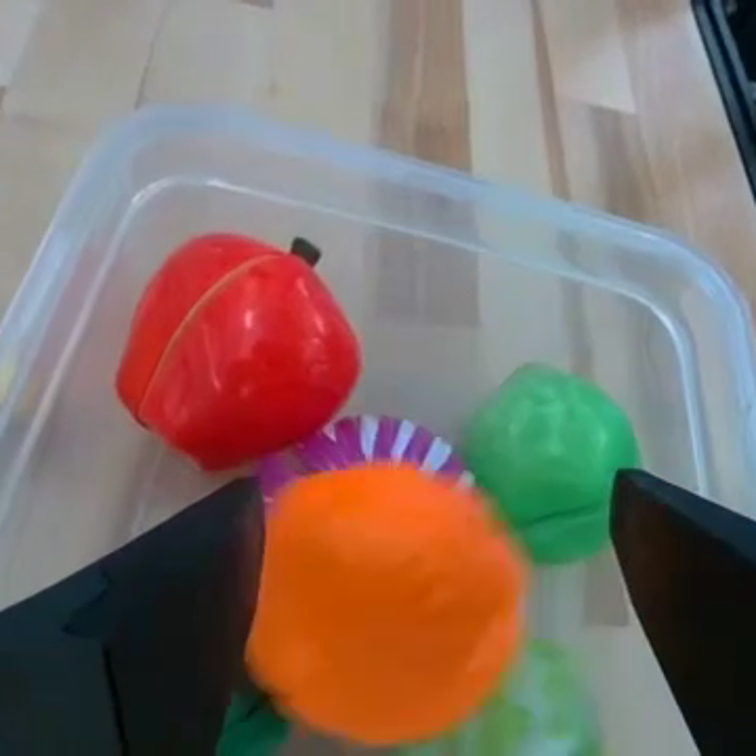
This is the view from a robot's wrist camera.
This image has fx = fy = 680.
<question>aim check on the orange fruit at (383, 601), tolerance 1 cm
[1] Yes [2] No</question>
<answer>2</answer>
